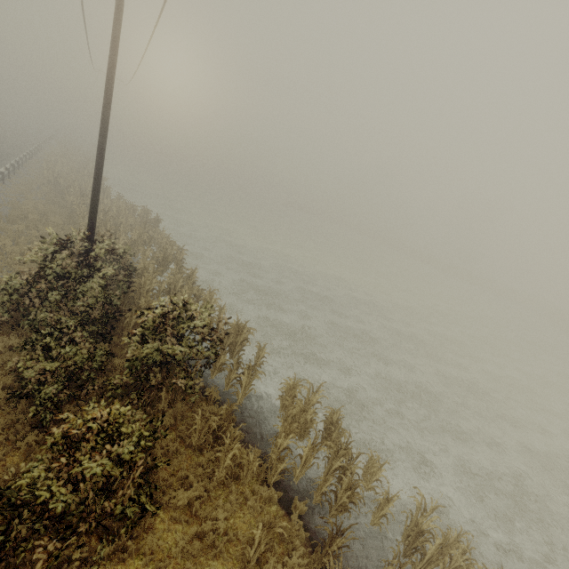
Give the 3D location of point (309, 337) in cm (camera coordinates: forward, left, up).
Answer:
(1664, -148, -309)

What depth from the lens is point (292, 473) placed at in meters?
8.63

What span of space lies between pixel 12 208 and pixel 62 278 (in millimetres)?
14128

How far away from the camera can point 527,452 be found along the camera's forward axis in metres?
13.5

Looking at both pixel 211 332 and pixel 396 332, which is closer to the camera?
pixel 211 332

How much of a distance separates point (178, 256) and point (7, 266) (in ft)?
26.1

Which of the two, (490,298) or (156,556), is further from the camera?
(490,298)

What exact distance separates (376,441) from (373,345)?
312 inches

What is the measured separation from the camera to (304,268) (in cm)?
2923

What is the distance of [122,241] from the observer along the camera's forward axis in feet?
54.2

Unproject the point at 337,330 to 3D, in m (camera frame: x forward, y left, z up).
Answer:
(18.59, -3.46, -2.99)

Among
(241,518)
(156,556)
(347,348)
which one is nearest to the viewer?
(156,556)

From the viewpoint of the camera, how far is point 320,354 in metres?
15.4

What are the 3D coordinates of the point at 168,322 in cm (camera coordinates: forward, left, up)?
(928, 379, -123)

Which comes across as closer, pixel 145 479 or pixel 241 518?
pixel 145 479

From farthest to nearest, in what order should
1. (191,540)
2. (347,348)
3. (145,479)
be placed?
(347,348) → (191,540) → (145,479)

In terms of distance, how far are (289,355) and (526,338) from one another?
32.1 m

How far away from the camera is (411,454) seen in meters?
11.0

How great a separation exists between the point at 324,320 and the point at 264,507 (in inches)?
508

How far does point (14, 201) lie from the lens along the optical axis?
1823 centimetres

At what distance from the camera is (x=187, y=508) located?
22.6 ft
